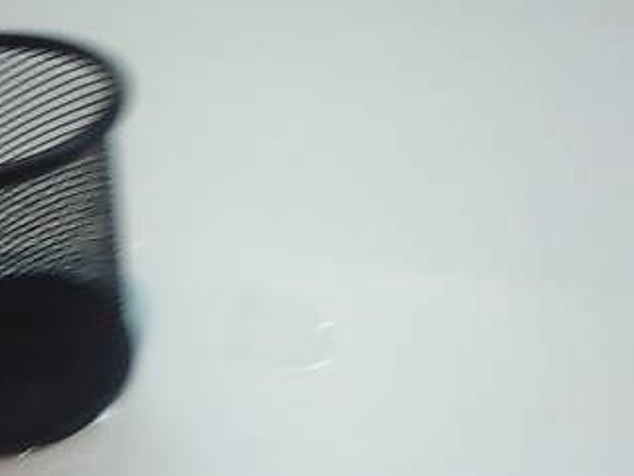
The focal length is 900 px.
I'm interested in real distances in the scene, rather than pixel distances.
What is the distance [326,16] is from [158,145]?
0.173 meters

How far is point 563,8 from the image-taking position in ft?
1.832

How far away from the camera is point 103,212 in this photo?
254 millimetres

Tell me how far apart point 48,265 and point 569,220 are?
0.225 meters

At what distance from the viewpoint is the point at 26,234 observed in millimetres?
234

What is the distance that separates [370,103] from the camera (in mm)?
457

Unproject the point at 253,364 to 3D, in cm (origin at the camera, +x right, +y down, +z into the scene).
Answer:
(-2.2, 4.3, 30.5)

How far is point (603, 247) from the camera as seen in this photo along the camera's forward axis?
36.7cm

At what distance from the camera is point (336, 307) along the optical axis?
0.331 meters

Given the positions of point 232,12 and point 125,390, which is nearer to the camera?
point 125,390

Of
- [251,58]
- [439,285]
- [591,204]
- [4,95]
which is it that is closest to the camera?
[4,95]

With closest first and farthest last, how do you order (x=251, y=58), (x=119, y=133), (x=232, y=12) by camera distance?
(x=119, y=133) → (x=251, y=58) → (x=232, y=12)

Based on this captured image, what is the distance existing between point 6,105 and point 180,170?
13.6cm

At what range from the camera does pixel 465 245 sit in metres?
0.364

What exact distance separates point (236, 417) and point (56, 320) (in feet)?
0.218

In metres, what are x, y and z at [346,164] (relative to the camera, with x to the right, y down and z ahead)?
(0.013, -0.033, 0.410)

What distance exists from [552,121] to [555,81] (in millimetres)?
43

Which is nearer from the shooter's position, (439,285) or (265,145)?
(439,285)

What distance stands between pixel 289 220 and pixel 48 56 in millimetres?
134

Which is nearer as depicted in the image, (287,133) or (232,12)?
(287,133)

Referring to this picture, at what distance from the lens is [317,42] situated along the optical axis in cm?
51.5

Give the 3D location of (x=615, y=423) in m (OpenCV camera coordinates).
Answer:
(0.093, 0.058, 0.292)

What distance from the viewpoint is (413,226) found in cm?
37.3
